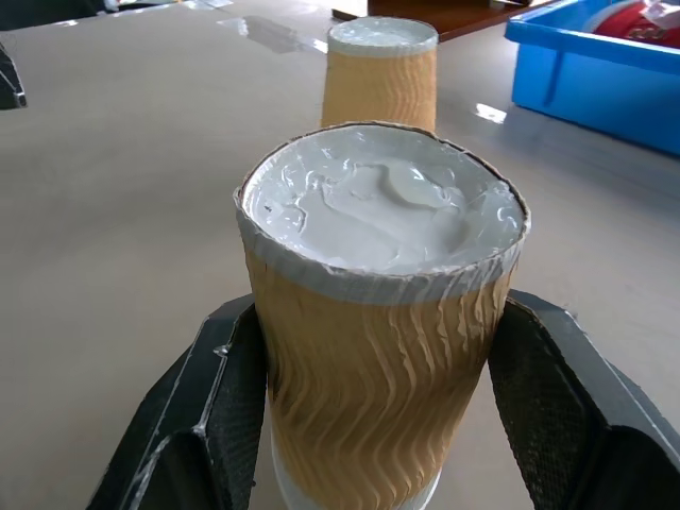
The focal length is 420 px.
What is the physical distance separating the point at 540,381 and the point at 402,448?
3.0 centimetres

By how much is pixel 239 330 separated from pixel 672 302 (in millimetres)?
184

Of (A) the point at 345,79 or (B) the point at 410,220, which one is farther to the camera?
(A) the point at 345,79

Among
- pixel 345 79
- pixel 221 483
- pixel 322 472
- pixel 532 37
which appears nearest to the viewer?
pixel 221 483

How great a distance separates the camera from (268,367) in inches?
3.39

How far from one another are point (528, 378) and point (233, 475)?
2.13 inches

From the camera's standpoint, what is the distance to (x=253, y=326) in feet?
0.281

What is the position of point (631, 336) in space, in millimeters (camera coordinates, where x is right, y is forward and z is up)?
(116, 161, -32)

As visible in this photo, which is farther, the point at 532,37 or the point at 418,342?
the point at 532,37

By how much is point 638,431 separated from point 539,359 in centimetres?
1.8

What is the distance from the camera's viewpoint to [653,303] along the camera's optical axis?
0.172 metres

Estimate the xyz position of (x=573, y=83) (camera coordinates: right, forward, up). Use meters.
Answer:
(0.162, 0.279, 0.116)

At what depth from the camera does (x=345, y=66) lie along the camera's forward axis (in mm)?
180

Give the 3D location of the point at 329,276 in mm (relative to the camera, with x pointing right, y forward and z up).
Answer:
(-1, 63, -3)

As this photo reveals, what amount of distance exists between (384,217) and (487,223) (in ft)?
0.063

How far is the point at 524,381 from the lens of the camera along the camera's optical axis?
0.077 meters

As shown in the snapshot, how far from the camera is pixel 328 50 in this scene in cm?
18.7

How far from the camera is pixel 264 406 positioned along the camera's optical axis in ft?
0.290

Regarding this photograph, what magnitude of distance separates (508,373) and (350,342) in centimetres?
3.7

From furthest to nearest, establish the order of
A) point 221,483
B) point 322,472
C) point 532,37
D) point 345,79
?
point 532,37 > point 345,79 > point 322,472 > point 221,483

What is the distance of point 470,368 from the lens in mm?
77

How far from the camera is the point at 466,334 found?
72mm

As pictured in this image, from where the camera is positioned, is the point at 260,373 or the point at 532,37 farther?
the point at 532,37
